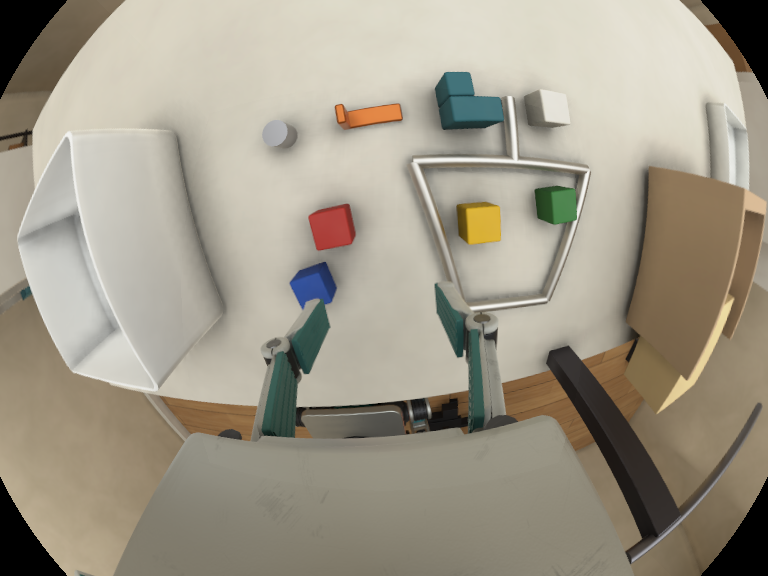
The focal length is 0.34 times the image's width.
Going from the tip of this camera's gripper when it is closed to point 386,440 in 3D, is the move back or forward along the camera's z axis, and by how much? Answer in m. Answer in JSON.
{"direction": "back", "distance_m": 0.117}

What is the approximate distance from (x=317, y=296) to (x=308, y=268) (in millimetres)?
31

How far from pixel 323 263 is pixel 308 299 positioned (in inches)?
1.39

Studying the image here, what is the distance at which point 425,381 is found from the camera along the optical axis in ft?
0.980

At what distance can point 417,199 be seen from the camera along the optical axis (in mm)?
210

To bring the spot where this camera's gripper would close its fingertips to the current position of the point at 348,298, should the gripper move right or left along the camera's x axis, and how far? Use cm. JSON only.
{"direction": "left", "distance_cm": 3.2}

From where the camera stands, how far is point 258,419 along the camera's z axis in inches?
3.07

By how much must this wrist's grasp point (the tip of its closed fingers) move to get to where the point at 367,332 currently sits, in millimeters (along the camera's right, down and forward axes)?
(-14, 28, 95)

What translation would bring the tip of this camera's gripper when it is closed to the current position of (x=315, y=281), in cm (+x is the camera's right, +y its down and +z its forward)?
(-5.4, -2.4, 3.8)

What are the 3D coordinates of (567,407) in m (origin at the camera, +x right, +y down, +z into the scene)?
(1.487, 0.968, 1.562)

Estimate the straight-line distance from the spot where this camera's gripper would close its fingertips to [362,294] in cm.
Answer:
8.0

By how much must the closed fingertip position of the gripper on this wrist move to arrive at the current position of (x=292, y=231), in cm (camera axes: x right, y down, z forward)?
(-8.0, -7.0, 5.0)

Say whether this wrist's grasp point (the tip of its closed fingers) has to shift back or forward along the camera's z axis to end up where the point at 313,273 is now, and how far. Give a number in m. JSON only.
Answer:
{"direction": "forward", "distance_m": 0.037}

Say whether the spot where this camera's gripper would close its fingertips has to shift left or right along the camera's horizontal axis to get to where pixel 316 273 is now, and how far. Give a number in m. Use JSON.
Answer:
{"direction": "left", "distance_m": 0.053}

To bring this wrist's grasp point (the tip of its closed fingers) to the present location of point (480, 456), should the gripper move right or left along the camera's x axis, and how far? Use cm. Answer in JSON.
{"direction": "right", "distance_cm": 2.1}

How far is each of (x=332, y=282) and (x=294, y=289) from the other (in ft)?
0.121

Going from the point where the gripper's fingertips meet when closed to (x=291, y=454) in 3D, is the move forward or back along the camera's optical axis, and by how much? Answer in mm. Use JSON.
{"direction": "back", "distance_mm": 126}

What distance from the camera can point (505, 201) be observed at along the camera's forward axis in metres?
0.208

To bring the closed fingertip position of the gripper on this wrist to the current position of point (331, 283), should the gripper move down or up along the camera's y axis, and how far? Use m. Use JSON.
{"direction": "up", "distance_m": 0.023}

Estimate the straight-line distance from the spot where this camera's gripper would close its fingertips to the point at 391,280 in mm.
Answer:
76
